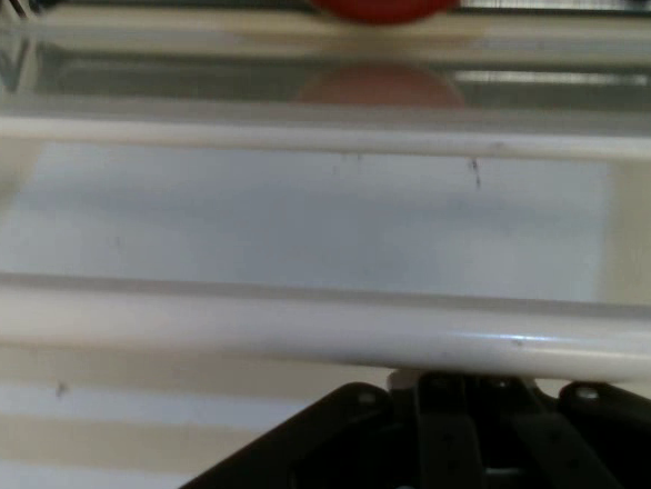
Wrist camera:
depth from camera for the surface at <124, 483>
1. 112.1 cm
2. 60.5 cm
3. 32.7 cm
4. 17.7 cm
3.
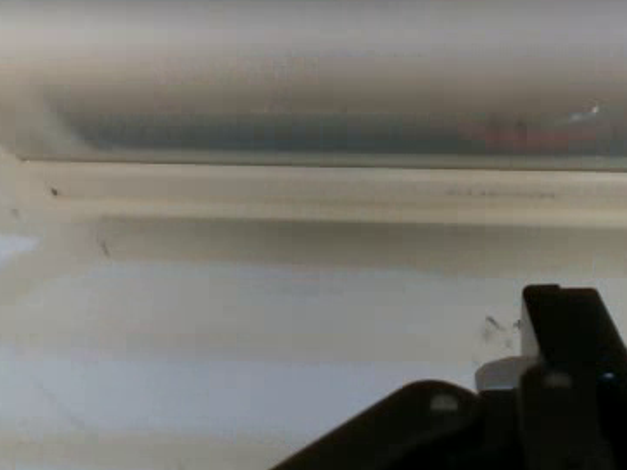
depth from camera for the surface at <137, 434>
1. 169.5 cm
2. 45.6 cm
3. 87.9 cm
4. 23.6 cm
2.
